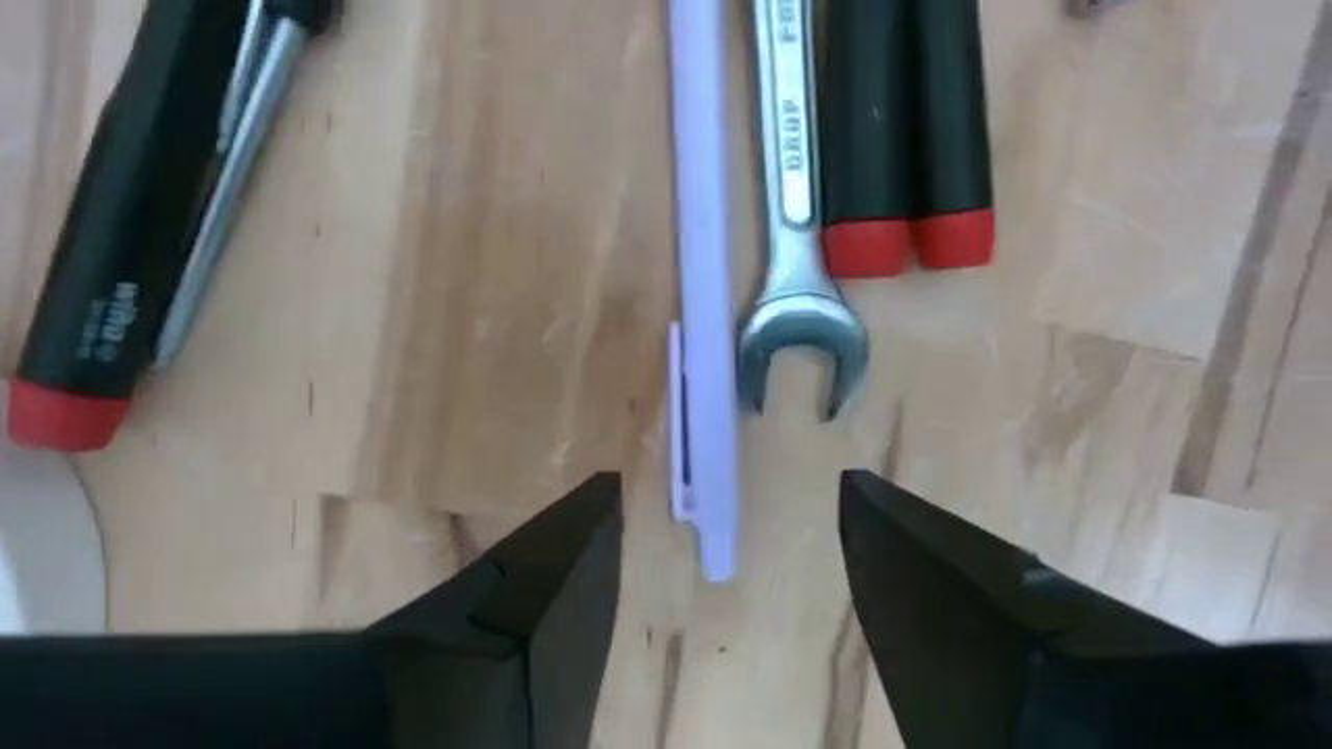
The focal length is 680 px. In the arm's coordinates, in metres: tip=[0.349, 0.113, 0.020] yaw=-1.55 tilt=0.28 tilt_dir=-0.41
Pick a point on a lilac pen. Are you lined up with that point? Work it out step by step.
Lilac pen: at (700, 313)
Spot straight below the gripper: (711, 462)
Gap right in the image ≈ -0.002 m
Gap up in the image ≈ 0.029 m
Image right, in the arm's axes = (cos(yaw), sin(yaw)) = (cos(-1.55), sin(-1.55)) = (0.021, -1.000)
Image up, in the arm's axes = (-sin(yaw), cos(yaw)) = (1.000, 0.021)
Move = gap right × image right + gap up × image up = -0.002 × (0.021, -1.000) + 0.029 × (1.000, 0.021) = (0.029, 0.003) m
New position = tip + move = (0.349, 0.113) + (0.029, 0.003) = (0.378, 0.116) m
Distance to move = √(0.029² + 0.003²) = 0.029 m
Lined up (within 0.02 m)? 0.029 ≥ 0.02, so no
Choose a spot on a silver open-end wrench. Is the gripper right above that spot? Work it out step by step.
Silver open-end wrench: at (787, 229)
Spot straight below the gripper: (711, 462)
Gap right in the image ≈ 0.013 m
Gap up in the image ≈ 0.045 m
Image right, in the arm's axes = (cos(yaw), sin(yaw)) = (cos(-1.55), sin(-1.55)) = (0.021, -1.000)
Image up, in the arm's axes = (-sin(yaw), cos(yaw)) = (1.000, 0.021)
Move = gap right × image right + gap up × image up = 0.013 × (0.021, -1.000) + 0.045 × (1.000, 0.021) = (0.045, -0.012) m
New position = tip + move = (0.349, 0.113) + (0.045, -0.012) = (0.394, 0.101) m
Distance to move = √(0.045² + (-0.012)²) = 0.047 m
Lined up (within 0.02 m)? 0.047 ≥ 0.02, so no
